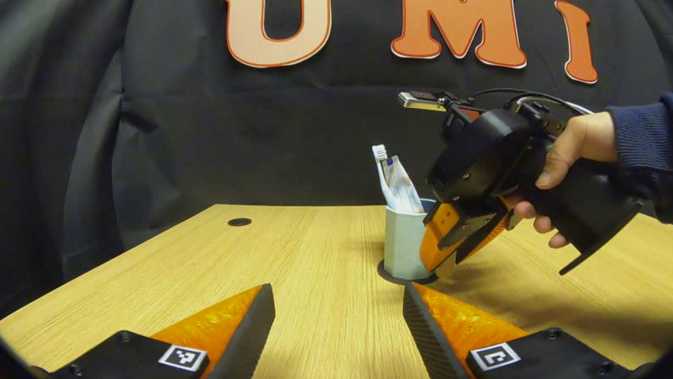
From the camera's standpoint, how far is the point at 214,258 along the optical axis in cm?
41.4

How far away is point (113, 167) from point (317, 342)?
627 mm

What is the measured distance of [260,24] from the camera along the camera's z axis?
0.55 metres

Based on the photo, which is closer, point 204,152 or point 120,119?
point 120,119

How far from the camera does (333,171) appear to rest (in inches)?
27.47

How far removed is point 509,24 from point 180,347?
2.927 ft

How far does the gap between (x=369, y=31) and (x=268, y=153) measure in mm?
433

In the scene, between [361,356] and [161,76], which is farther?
[161,76]

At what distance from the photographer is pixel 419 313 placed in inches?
4.57

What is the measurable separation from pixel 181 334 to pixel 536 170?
248 millimetres

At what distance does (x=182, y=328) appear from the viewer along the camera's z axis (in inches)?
3.63

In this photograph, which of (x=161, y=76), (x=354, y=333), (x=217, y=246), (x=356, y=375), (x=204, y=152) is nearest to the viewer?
(x=356, y=375)

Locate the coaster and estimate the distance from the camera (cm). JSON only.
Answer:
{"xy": [387, 275], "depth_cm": 36.6}

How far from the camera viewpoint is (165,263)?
0.38m

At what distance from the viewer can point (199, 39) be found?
0.57 metres

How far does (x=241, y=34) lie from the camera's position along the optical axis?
1.834 feet

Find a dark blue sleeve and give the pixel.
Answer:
[670, 147]

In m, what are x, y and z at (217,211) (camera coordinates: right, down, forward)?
(-0.320, 0.070, 0.683)

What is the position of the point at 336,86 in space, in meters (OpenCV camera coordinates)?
(0.000, -0.280, 0.609)
